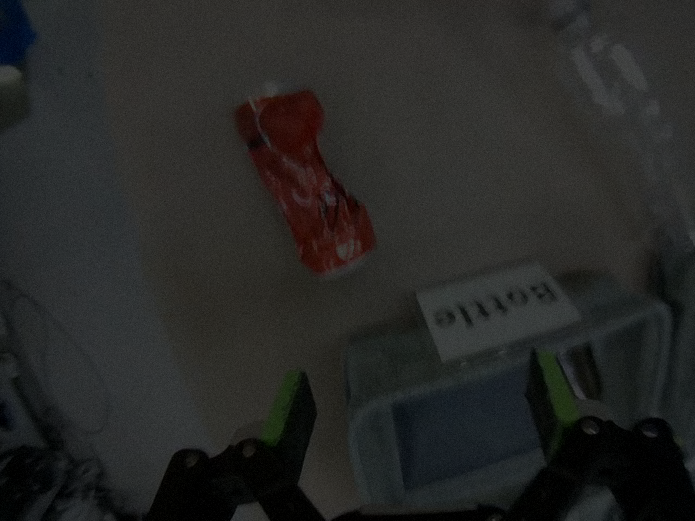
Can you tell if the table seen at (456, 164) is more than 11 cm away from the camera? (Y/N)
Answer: Y
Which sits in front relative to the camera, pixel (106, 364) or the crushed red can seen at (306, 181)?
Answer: crushed red can seen at (306, 181)
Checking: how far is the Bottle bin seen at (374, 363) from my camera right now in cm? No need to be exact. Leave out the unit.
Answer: 27
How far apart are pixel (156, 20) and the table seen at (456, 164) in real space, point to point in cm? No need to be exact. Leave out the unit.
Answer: 26
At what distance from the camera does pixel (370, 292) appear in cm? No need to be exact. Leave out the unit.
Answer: 31
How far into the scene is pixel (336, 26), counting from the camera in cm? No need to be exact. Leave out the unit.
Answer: 25
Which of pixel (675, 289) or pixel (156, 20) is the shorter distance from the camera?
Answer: pixel (156, 20)
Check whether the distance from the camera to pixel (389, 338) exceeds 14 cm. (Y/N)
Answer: Y
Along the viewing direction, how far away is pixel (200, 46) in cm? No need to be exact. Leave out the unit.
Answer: 24
